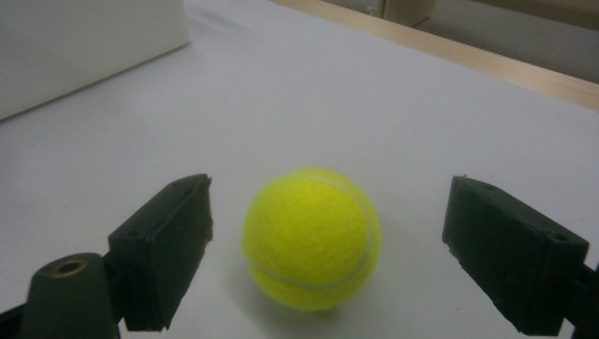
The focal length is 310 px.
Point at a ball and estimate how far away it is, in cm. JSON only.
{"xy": [311, 236], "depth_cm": 12.7}
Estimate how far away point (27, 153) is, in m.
0.248
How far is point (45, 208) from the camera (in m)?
0.212
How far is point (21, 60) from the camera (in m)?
0.261
